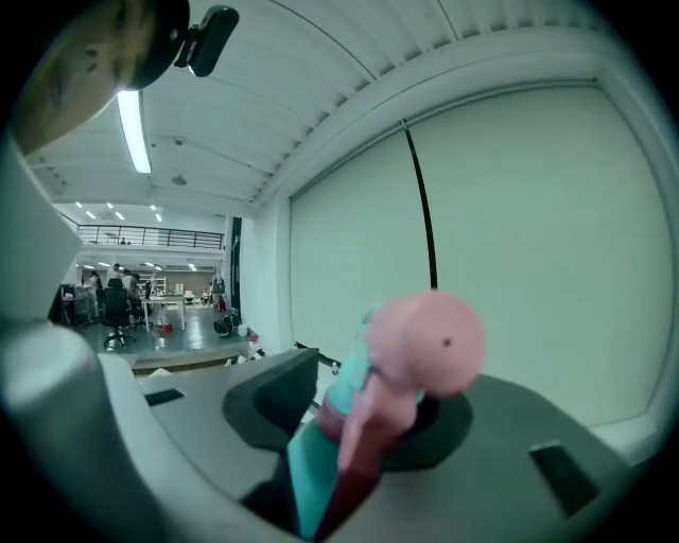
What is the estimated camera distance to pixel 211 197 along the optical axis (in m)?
2.274

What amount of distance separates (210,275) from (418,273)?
7379 millimetres

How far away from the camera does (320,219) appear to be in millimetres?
1729

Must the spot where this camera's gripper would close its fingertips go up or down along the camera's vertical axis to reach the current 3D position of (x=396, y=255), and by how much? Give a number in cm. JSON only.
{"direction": "up", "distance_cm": 18.9}

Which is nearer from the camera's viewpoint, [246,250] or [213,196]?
[213,196]

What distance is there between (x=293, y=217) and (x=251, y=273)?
1.592 metres

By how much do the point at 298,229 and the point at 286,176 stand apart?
0.716 metres

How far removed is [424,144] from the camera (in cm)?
90.8

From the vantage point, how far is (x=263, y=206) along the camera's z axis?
2.607m

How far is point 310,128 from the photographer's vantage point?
136.3cm

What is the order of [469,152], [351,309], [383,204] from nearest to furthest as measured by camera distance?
[469,152] → [383,204] → [351,309]

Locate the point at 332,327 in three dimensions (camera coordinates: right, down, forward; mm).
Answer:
(-109, 548, 1594)

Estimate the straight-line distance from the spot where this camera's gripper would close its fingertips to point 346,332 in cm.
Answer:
144.1

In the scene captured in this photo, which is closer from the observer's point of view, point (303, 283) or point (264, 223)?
point (303, 283)

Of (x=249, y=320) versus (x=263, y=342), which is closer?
(x=263, y=342)

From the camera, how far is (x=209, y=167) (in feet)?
5.210

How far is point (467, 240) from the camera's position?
780 mm

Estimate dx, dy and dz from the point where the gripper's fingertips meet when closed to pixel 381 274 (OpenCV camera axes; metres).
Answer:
(0.297, -0.051, 1.091)

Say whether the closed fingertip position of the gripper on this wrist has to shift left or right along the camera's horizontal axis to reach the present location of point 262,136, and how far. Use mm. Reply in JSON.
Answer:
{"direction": "left", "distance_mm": 898}

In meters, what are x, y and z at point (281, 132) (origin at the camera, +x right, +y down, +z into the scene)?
(-0.674, -1.556, 1.347)

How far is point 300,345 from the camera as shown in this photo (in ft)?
6.721

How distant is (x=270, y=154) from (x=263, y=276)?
1.805 metres

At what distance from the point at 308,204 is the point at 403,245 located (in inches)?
55.18

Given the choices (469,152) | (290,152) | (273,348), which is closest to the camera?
(469,152)

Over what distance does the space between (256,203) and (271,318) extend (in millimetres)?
2151

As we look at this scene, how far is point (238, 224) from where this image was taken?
5464 millimetres

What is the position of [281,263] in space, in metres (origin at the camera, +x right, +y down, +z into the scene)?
(-0.866, -0.146, 2.165)
